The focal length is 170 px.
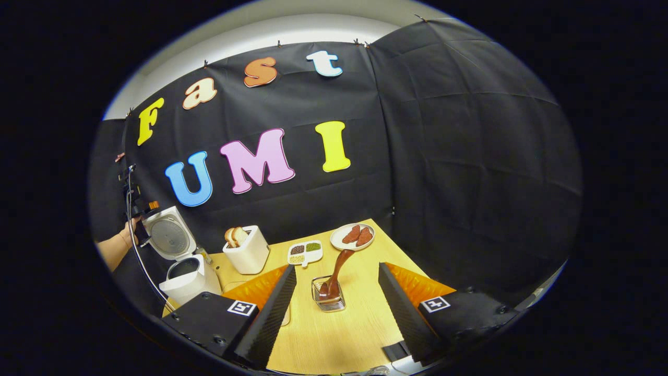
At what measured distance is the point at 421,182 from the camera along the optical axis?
33.93 inches

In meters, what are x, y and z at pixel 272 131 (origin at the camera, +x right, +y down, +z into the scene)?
(-0.320, -0.356, 0.780)

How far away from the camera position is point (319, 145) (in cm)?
87.0

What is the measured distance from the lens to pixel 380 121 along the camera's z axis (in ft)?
3.096

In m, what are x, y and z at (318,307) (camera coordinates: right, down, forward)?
(-0.046, 0.388, 0.380)

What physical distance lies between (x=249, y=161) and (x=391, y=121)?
86.1cm

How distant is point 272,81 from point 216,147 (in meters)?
0.522

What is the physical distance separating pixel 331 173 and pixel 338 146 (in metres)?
0.174

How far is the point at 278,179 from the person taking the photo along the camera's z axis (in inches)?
33.43

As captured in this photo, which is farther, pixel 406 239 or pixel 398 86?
pixel 406 239

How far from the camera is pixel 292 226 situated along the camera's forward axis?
928 mm

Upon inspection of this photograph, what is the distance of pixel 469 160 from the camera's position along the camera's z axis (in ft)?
1.858

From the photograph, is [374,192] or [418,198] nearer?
[418,198]

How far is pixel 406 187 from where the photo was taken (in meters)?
0.969

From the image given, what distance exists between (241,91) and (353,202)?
1008mm

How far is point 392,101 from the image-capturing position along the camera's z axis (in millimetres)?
852

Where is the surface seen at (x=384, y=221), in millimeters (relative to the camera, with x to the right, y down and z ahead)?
(350, 231, 1108)

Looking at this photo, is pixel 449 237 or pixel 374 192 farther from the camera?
pixel 374 192

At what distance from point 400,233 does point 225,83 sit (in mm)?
1596

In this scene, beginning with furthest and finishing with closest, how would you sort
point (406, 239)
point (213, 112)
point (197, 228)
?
point (406, 239)
point (197, 228)
point (213, 112)

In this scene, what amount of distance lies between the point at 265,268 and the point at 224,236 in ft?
1.382

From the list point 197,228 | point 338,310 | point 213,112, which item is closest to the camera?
point 338,310

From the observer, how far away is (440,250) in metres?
0.795
